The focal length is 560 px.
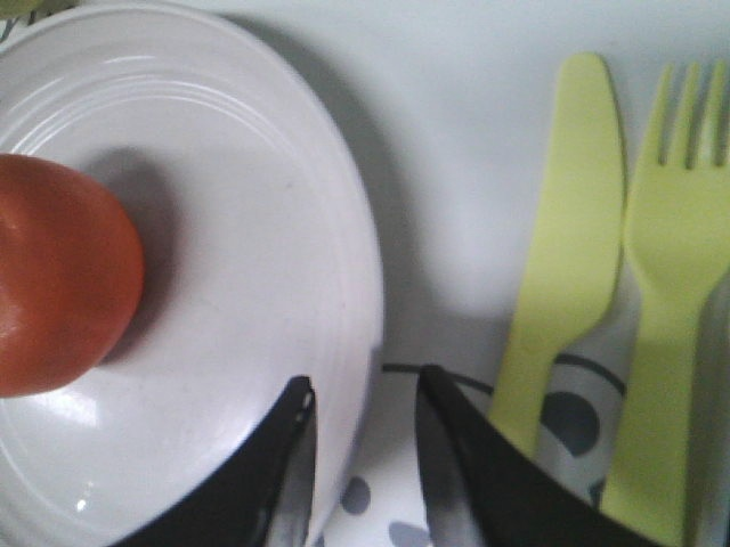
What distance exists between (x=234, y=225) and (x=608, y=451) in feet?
0.402

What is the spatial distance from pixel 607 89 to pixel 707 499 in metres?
0.097

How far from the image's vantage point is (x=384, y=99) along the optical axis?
0.547ft

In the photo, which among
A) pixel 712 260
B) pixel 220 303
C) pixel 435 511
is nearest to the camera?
pixel 435 511

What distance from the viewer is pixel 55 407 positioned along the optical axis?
19.3cm

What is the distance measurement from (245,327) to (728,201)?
5.16 inches

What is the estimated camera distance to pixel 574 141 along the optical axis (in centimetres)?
14.4

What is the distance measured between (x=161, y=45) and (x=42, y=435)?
140mm

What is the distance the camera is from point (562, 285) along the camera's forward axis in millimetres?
140

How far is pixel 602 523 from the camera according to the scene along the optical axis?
63 mm

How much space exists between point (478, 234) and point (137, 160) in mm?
120

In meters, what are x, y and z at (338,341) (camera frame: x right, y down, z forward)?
(-0.007, 0.023, 0.162)

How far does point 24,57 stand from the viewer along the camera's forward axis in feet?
0.695

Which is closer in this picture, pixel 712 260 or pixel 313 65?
pixel 712 260

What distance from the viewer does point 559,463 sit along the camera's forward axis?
5.44 inches

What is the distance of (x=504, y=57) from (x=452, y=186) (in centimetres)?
3.8

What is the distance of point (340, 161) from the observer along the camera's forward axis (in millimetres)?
166

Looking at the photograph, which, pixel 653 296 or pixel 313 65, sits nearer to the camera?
pixel 653 296

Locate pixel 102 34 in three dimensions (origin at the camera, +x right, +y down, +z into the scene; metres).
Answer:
(-0.093, -0.081, 0.204)

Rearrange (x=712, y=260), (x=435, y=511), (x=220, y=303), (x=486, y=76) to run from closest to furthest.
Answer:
1. (x=435, y=511)
2. (x=712, y=260)
3. (x=486, y=76)
4. (x=220, y=303)

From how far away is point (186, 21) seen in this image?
0.622ft

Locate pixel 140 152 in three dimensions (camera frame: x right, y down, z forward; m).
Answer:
(-0.076, -0.037, 0.195)

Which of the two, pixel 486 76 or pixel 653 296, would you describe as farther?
pixel 486 76
